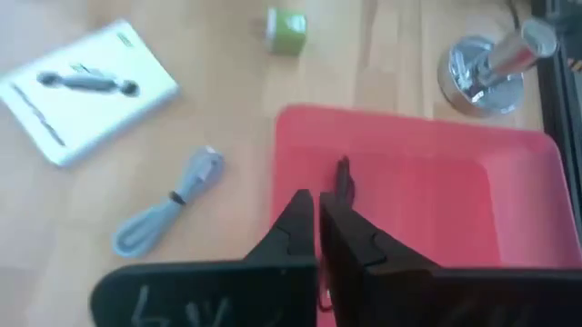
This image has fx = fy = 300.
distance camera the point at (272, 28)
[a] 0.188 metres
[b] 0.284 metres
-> [b] 0.284 metres
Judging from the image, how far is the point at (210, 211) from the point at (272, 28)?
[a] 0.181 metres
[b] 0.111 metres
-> [a] 0.181 metres
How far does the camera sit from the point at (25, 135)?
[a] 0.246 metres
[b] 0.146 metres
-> [a] 0.246 metres
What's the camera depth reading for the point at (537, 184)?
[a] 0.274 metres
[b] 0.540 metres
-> [a] 0.274 metres
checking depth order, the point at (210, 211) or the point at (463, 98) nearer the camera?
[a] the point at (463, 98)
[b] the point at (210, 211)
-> [b] the point at (210, 211)
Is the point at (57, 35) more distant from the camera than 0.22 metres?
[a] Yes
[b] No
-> [a] Yes
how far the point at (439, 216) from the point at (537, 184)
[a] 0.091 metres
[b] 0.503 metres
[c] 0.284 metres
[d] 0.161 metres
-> [a] 0.091 metres
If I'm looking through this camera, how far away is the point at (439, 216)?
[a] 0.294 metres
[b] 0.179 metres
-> [a] 0.294 metres
